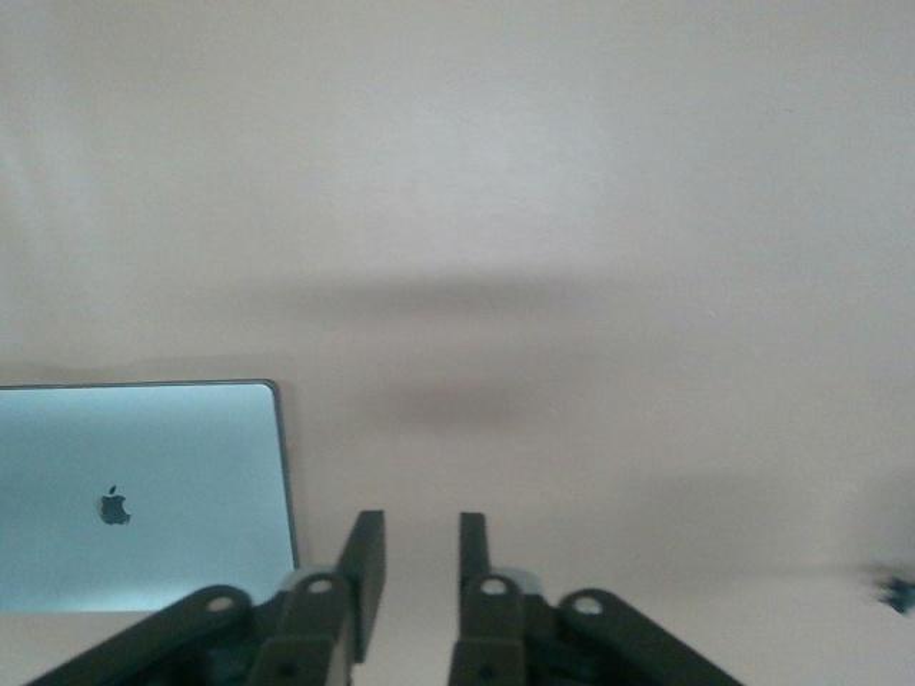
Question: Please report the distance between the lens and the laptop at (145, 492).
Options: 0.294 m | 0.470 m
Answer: 0.470 m

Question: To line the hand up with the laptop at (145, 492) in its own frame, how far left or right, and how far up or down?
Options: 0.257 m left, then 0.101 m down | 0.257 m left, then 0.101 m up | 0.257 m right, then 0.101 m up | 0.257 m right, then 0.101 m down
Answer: 0.257 m left, then 0.101 m down

